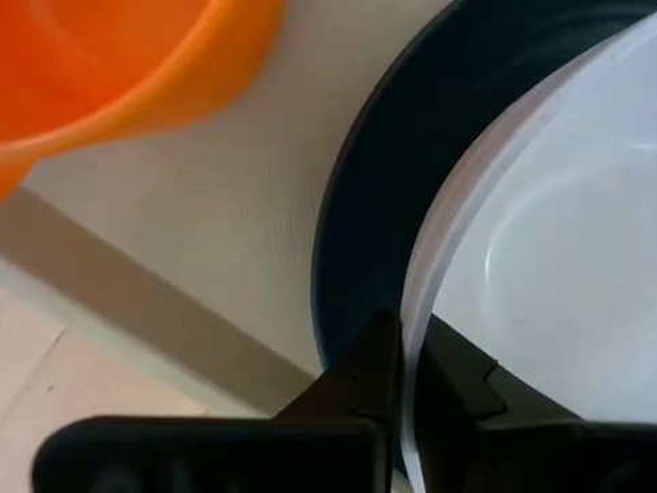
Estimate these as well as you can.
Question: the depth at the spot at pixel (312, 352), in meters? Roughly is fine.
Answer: About 0.17 meters from the camera.

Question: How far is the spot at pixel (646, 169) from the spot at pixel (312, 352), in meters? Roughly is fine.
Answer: My estimate is 0.12 meters.

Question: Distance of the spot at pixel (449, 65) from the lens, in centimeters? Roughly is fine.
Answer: About 12 centimeters from the camera.

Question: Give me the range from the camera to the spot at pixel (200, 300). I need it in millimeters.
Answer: It's 160 millimeters away.

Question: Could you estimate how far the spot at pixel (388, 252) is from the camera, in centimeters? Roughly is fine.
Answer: About 13 centimeters from the camera.

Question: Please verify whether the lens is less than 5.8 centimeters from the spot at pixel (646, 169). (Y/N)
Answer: N

